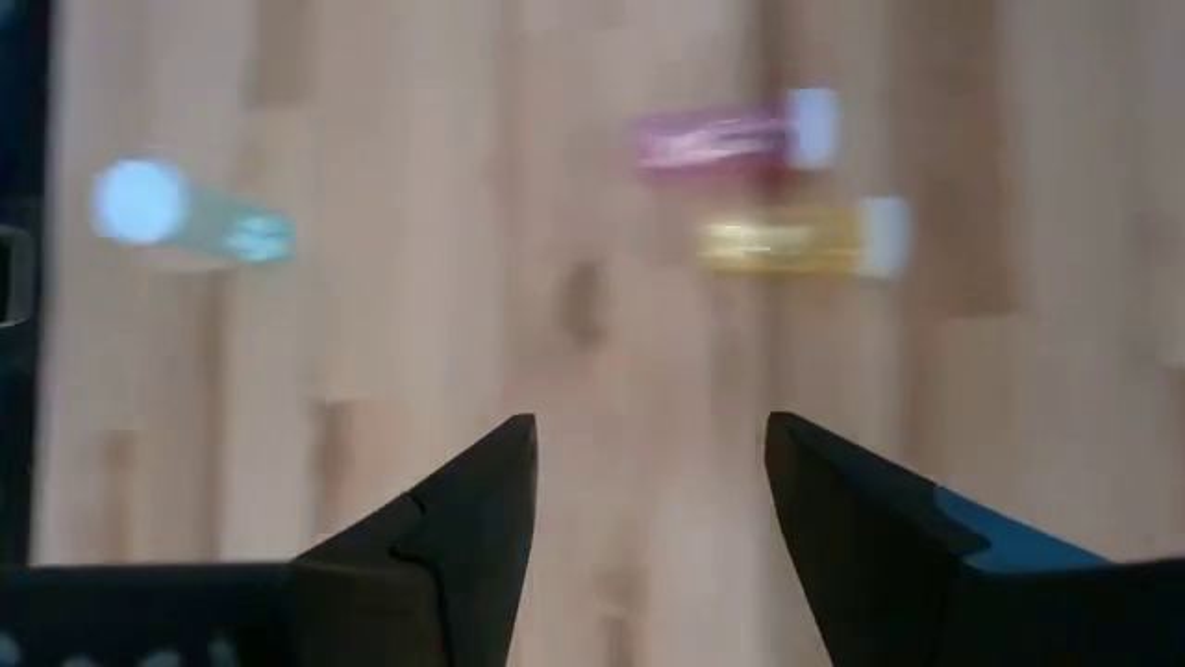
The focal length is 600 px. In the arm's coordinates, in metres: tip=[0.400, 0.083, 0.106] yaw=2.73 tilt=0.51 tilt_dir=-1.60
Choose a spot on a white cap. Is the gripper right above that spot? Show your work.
White cap: pixel (141, 188)
Spot straight below the gripper: (697, 418)
Offset right in the picture ≈ -0.177 m
Offset up in the picture ≈ 0.075 m
Picture right, in the arm's axes = (cos(yaw), sin(yaw)) = (cos(2.73), sin(2.73)) = (-0.916, 0.400)
Picture up, in the arm's axes = (-sin(yaw), cos(yaw)) = (-0.400, -0.916)
Move = offset right × picture right + offset up × picture up = -0.177 × (-0.916, 0.400) + 0.075 × (-0.400, -0.916) = (0.132, -0.140) m
Target = tip + move = (0.400, 0.083) + (0.132, -0.140) = (0.532, -0.057) m
Distance to move = √(0.132² + (-0.140)²) = 0.192 m
Lined up (within 0.02 m)? 0.192 ≥ 0.02, so no
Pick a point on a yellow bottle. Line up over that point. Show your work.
Yellow bottle: pixel (845, 239)
Spot straight below the gripper: (697, 418)
Offset right in the picture ≈ 0.052 m
Offset up in the picture ≈ 0.062 m
Picture right, in the arm's axes = (cos(yaw), sin(yaw)) = (cos(2.73), sin(2.73)) = (-0.916, 0.400)
Picture up, in the arm's axes = (-sin(yaw), cos(yaw)) = (-0.400, -0.916)
Move = offset right × picture right + offset up × picture up = 0.052 × (-0.916, 0.400) + 0.062 × (-0.400, -0.916) = (-0.072, -0.036) m
Target = tip + move = (0.400, 0.083) + (-0.072, -0.036) = (0.328, 0.047) m
Distance to move = √((-0.072)² + (-0.036)²) = 0.080 m
Lined up before moving (within 0.02 m)? 0.080 ≥ 0.02, so no
